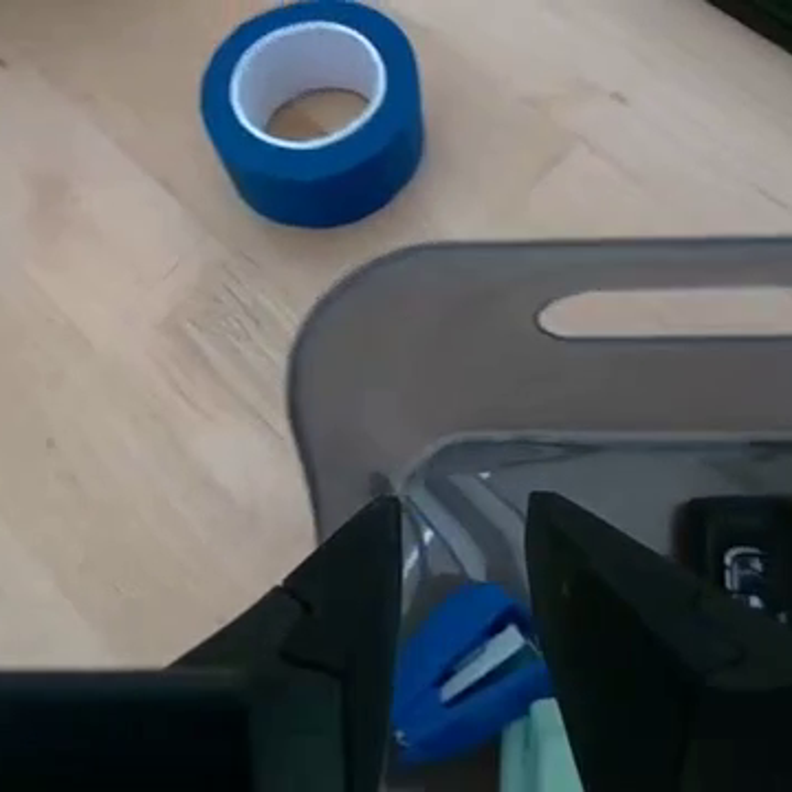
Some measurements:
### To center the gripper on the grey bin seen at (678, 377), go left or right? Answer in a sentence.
In the photo, the grey bin seen at (678, 377) is found to the right of the gripper.

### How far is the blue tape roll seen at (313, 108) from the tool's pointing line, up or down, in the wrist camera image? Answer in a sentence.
In the end effector frame, the vertical misalignment between the approach axis and the blue tape roll seen at (313, 108) is 6 centimetres up.

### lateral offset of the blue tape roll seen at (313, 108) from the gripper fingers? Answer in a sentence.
The left-right offset of the blue tape roll seen at (313, 108) with respect to the end effector is 3 centimetres to the left.

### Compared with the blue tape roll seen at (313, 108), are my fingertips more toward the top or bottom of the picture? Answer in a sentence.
The fingertips are nearer the bottom of the picture than the blue tape roll seen at (313, 108).

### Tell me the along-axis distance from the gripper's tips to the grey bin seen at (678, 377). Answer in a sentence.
The along-axis distance from the fingertips to the grey bin seen at (678, 377) works out to 4 centimetres.

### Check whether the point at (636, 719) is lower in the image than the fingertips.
Yes.

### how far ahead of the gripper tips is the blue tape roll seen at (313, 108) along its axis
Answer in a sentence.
To be level with the blue tape roll seen at (313, 108), the gripper must still advance 14 centimetres.

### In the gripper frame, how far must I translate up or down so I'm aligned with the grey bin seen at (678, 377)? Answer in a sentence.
Viewed through the wrist-mounted camera, the grey bin seen at (678, 377) is displaced vertically from the gripper's boresight by 1 centimetre up.

